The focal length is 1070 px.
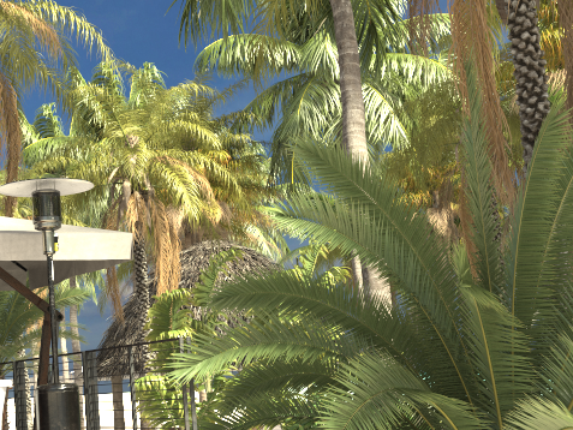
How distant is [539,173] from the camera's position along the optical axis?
23.9ft

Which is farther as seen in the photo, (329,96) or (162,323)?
(329,96)

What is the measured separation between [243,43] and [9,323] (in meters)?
12.9

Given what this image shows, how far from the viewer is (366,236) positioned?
7712 mm

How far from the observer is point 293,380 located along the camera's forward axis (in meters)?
9.25

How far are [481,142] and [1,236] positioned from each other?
3.70 metres

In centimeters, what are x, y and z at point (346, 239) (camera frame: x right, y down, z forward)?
(42, 17, 756)

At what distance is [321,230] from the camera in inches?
293

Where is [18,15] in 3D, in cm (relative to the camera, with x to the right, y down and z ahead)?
(-553, -414, 2167)

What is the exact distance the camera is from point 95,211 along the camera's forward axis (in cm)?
4176

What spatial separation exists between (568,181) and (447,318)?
1.37 meters

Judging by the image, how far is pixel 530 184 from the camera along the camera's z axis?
742 centimetres

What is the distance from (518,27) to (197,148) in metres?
24.2

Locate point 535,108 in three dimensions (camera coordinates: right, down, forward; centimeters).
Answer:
(238, -102, 1059)

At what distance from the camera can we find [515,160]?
83.8 feet

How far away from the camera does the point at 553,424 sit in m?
6.90

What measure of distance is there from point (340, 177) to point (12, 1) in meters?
16.0

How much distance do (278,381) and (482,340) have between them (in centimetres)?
241

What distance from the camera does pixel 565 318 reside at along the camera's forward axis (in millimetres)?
7897
